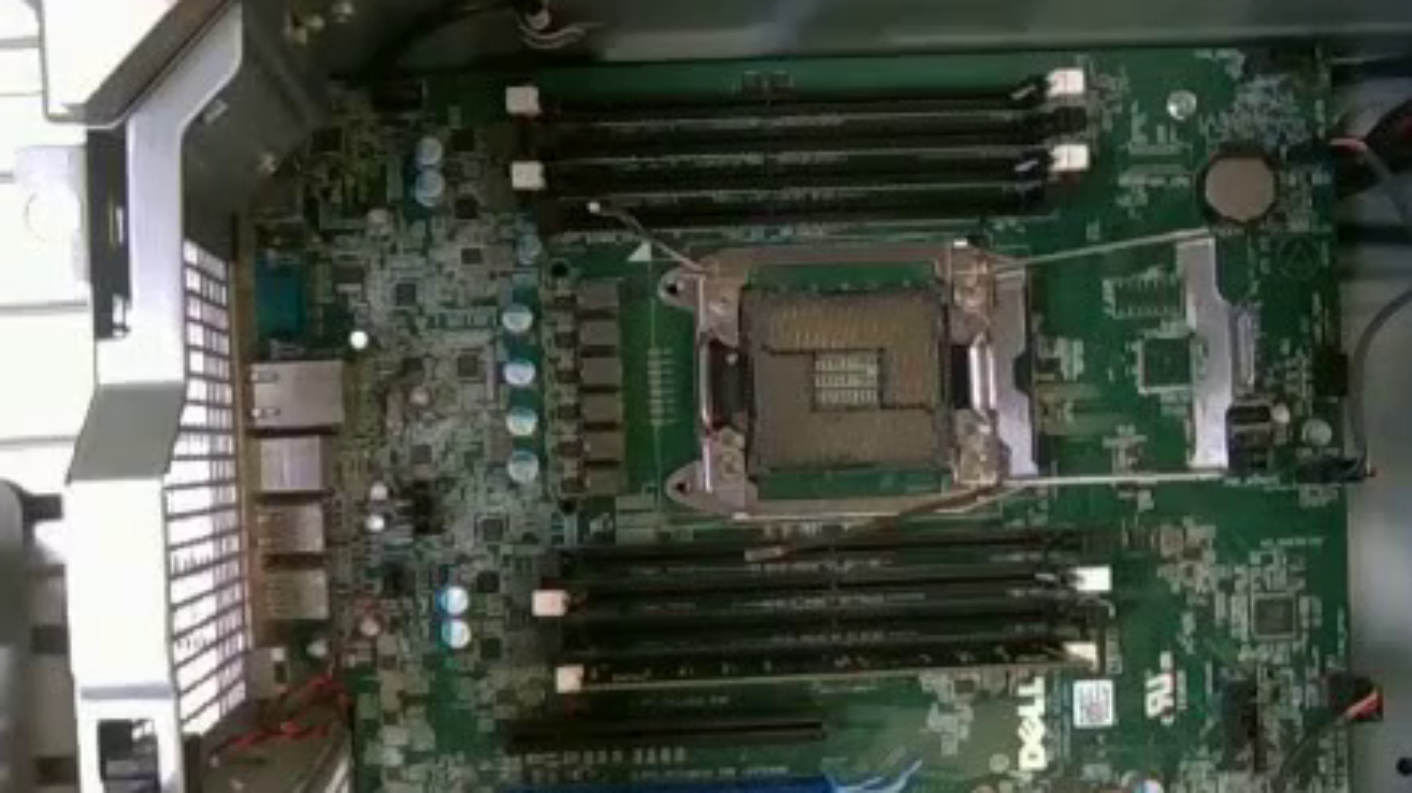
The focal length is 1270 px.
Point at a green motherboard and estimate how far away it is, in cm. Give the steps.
Location: (1007, 581)
Edges: (315, 596), (1346, 571)
Size in pixels = √((1346 − 315)² + (596 − 571)²) = 1031 px
Physical size ≈ 28.9 cm
Depth = focal length × physical size ÷ size in pixels = 1270 × 28.9 ÷ 1031 = 35.6 cm
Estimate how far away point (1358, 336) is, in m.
0.36
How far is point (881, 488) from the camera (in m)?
0.35
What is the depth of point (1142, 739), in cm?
35.6
